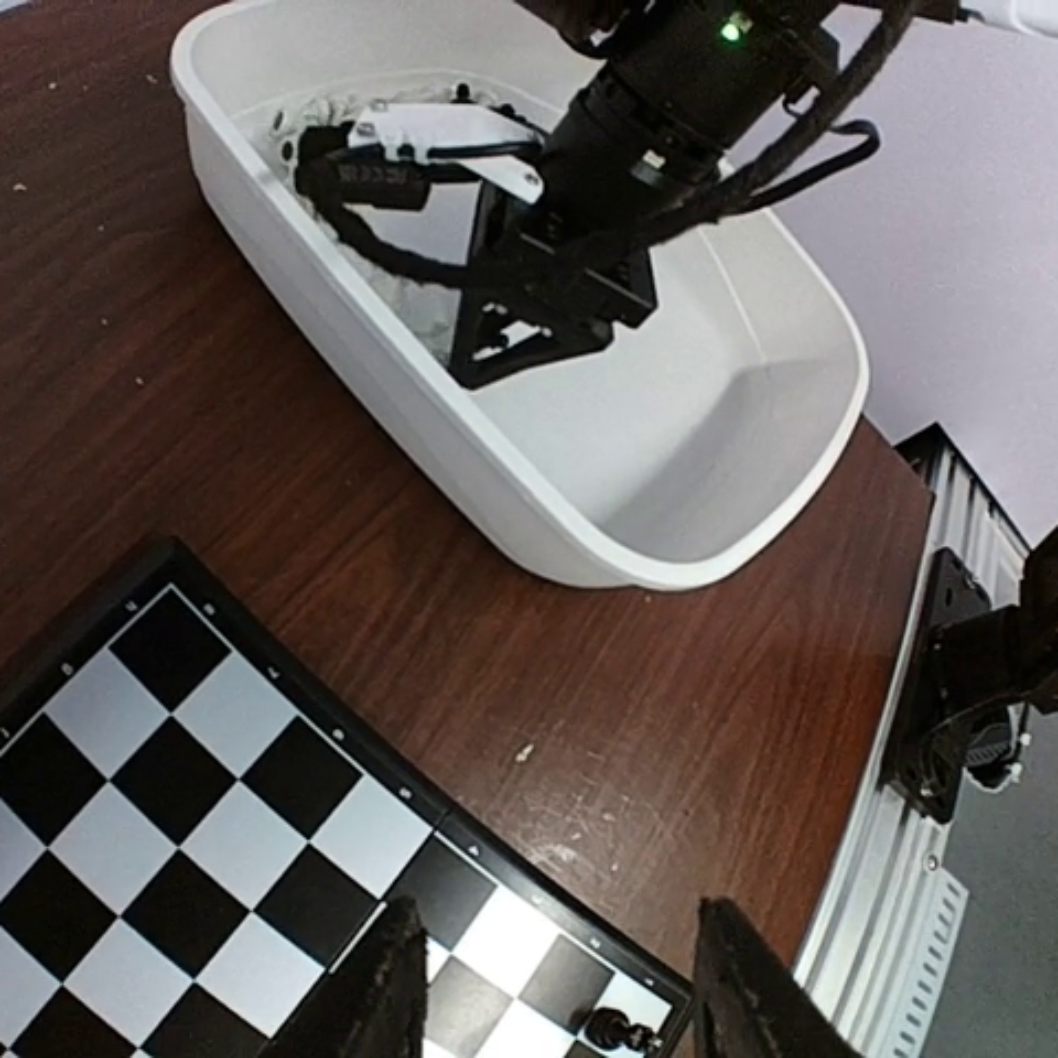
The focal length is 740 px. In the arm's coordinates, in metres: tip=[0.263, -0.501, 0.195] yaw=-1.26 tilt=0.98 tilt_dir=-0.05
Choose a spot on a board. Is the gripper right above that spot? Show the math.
Board: at (135, 869)
Spot straight below the gripper: (335, 900)
Offset right in the image ≈ -0.068 m
Offset up in the image ≈ 0.002 m
Image right, in the arm's axes = (cos(yaw), sin(yaw)) = (cos(-1.26), sin(-1.26)) = (0.306, -0.952)
Image up, in the arm's axes = (-sin(yaw), cos(yaw)) = (0.952, 0.306)
Move = offset right × image right + offset up × image up = -0.068 × (0.306, -0.952) + 0.002 × (0.952, 0.306) = (-0.019, 0.065) m
Goal = tip + move = (0.263, -0.501) + (-0.019, 0.065) = (0.244, -0.436) m
Length of the move = √((-0.019)² + 0.065²) = 0.068 m
Lined up (within 0.02 m)? 0.068 ≥ 0.02, so no
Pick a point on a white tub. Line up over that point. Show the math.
White tub: at (651, 461)
Spot straight below the gripper: (335, 900)
Offset right in the image ≈ 0.140 m
Offset up in the image ≈ 0.221 m
Image right, in the arm's axes = (cos(yaw), sin(yaw)) = (cos(-1.26), sin(-1.26)) = (0.306, -0.952)
Image up, in the arm's axes = (-sin(yaw), cos(yaw)) = (0.952, 0.306)
Move = offset right × image right + offset up × image up = 0.140 × (0.306, -0.952) + 0.221 × (0.952, 0.306) = (0.253, -0.066) m
Goal = tip + move = (0.263, -0.501) + (0.253, -0.066) = (0.516, -0.567) m
Length of the move = √(0.253² + (-0.066)²) = 0.261 m
Lined up to begin with (within 0.02 m)? 0.261 ≥ 0.02, so no
